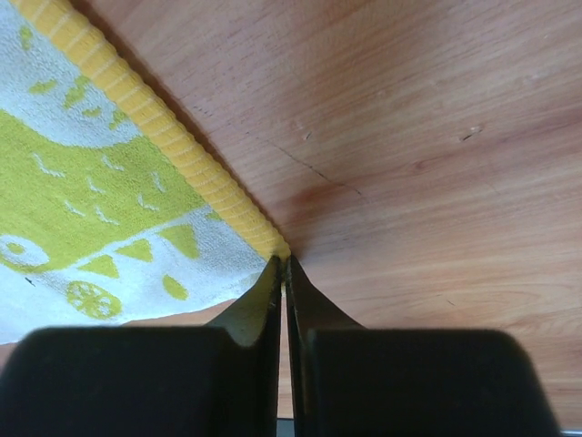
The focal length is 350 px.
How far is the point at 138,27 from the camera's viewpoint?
86 mm

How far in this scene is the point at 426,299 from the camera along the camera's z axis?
0.152m

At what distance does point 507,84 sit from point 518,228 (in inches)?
2.06

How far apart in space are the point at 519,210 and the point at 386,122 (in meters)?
0.053

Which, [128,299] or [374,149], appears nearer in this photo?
[374,149]

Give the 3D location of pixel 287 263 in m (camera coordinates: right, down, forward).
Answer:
(0.000, 0.018, 0.136)

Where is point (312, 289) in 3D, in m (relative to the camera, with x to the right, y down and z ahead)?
(0.007, 0.022, 0.104)

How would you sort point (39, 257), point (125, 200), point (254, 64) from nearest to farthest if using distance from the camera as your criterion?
point (254, 64) < point (125, 200) < point (39, 257)

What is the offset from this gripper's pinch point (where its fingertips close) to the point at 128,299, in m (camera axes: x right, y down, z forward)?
(-0.089, 0.026, 0.049)

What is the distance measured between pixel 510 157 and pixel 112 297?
0.663 feet

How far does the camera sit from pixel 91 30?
8.7 cm

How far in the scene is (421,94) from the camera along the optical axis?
3.39 inches

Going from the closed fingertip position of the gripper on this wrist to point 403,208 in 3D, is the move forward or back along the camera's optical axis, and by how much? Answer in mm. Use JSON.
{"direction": "back", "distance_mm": 34}

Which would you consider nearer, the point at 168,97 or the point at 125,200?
the point at 168,97

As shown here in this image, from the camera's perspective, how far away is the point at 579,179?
9.6 cm

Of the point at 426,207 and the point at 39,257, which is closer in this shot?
the point at 426,207

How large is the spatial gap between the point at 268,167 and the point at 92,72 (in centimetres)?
5.5

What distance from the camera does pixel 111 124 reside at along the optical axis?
0.350 feet

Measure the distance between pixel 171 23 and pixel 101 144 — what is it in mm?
50

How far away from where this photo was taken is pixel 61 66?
95 millimetres

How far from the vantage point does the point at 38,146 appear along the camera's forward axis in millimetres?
119

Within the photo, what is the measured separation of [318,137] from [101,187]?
0.083 m

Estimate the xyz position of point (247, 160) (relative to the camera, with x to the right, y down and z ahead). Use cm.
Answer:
(-1.2, -1.8, 11.2)

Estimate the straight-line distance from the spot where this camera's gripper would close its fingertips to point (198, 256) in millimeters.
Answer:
37

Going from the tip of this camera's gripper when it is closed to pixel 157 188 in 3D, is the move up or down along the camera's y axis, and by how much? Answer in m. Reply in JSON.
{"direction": "up", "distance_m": 0.031}

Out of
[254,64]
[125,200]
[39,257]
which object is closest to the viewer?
[254,64]

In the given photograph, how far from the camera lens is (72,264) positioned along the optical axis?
0.178m
